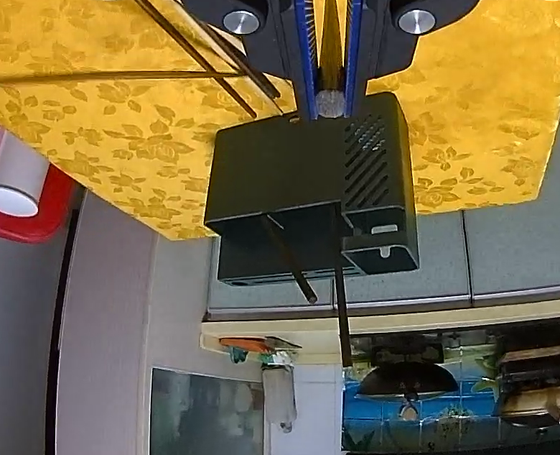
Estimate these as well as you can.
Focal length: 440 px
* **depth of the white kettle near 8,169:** 74.1 cm
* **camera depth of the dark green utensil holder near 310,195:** 40.8 cm
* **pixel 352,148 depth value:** 41.0 cm
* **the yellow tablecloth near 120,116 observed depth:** 47.6 cm
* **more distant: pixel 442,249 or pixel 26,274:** pixel 26,274
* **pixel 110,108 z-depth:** 46.3 cm
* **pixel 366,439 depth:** 149.8 cm
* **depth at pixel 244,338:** 130.0 cm
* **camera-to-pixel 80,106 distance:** 45.8 cm
